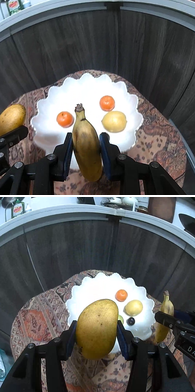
- What's the depth of the lemon at (114, 121) in this frame, in mm? Reply in plain English.
- Around 257 millimetres.
- I'd like the distance from the camera to the patterned cloth at (157, 145). Report lengths in mm. Reply in plain English.
- I'd say 252 millimetres.
- How far from the camera would you say the banana at (86, 145) is, in mm? Reply in plain English.
- 95 millimetres.
- From the camera's point of view, which is nearer: the spot at (43, 151) or the spot at (19, 128)? Reply in plain English.
- It looks like the spot at (19, 128) is nearer.
- Tell which is farther away: the spot at (146, 131) or the spot at (40, 32). Reply in plain English.
- Looks like the spot at (40, 32).
